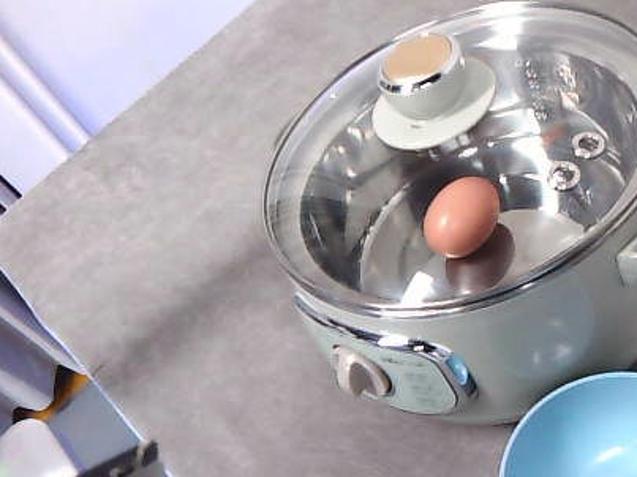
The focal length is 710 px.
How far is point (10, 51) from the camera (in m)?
1.281
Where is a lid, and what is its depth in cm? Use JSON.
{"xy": [541, 100], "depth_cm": 45.1}
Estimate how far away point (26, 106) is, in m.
1.348
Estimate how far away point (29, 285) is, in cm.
70.9
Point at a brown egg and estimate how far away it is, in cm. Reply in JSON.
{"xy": [460, 218], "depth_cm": 44.4}
